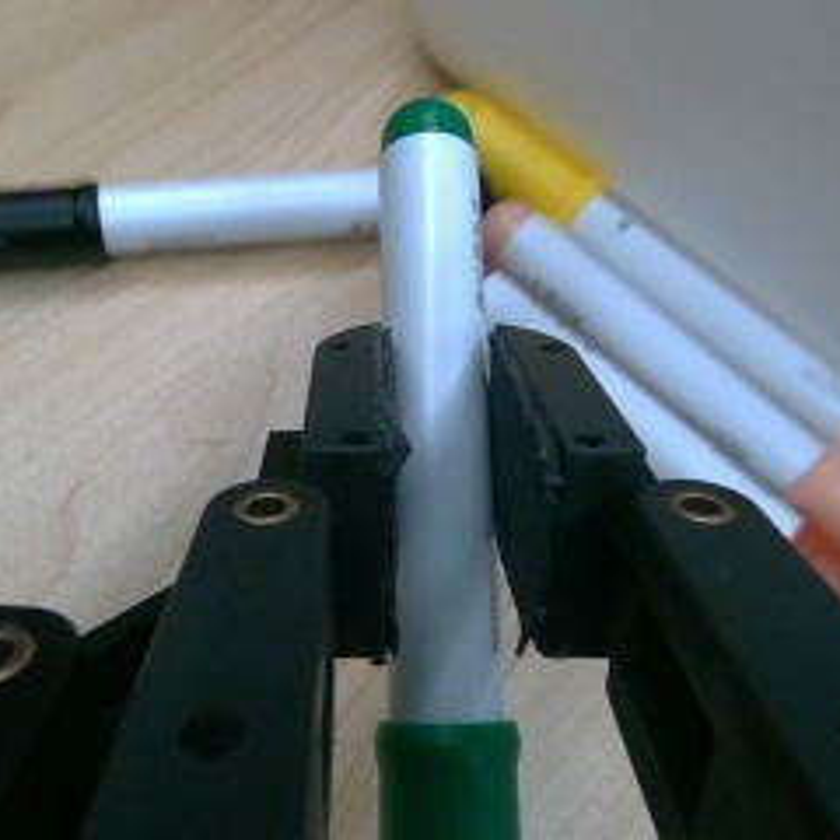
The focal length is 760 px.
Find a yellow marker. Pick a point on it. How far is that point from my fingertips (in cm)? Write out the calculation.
Where the fingertips would meet: at (425, 386), depth ≈ 10.8 cm
Yellow marker: at (533, 173), depth ≈ 18.1 cm
Ahead = object depth - fingertip depth = 18.1 - 10.8 = 7.3 cm
Right of the fingertips ≈ 2.9 cm
Down from the fingertips ≈ -5.4 cm
Distance = sqrt(ahead^2 + right^2 + down^2) = sqrt(7.3^2 + 2.9^2 + (-5.4)^2) = 9.5 cm
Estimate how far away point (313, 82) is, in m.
0.206
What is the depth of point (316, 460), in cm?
8.2
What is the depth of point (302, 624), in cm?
6.2
